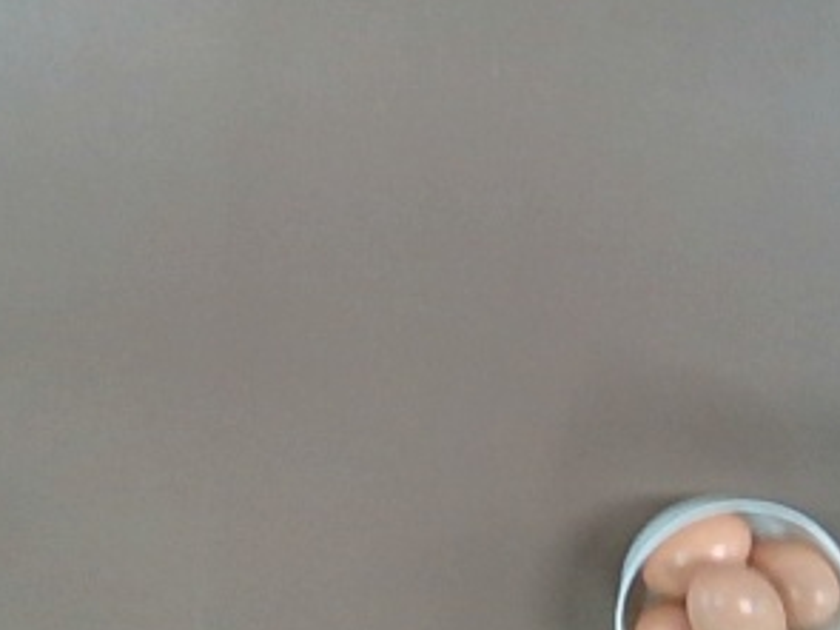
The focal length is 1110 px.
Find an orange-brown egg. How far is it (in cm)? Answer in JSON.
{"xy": [736, 611], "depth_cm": 52.4}
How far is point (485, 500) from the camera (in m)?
0.580
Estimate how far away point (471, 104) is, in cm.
54.3
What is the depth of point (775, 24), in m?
0.534
